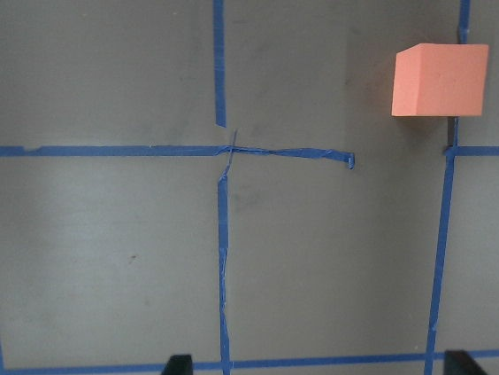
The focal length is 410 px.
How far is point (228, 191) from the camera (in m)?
0.418
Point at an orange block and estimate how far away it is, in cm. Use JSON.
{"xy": [439, 80], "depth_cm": 35.0}
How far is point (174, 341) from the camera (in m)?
0.448
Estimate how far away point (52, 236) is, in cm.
41.3
